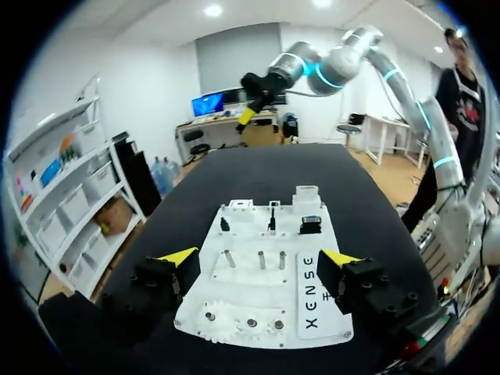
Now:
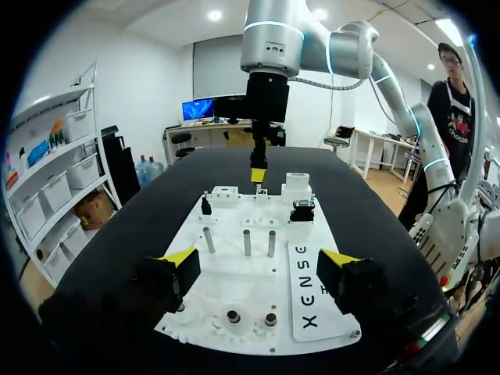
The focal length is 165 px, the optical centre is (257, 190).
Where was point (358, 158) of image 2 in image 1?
[371, 144]
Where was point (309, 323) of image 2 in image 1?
[311, 324]
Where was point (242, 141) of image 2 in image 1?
[255, 134]
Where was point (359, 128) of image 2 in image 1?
[371, 114]
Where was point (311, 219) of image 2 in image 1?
[318, 231]
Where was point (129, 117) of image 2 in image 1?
[138, 121]
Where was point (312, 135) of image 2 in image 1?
[324, 122]
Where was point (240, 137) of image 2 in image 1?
[253, 131]
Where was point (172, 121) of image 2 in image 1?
[182, 118]
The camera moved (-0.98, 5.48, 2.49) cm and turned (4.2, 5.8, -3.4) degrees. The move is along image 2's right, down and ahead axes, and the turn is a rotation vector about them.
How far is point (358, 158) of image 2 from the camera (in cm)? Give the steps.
Same point in image 1: (371, 144)
Lens distortion: too large to triangulate
Estimated depth ~ 267.1 cm
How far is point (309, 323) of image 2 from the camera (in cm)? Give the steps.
Same point in image 1: (311, 324)
Lens distortion: too large to triangulate
Estimated depth ~ 12.0 cm
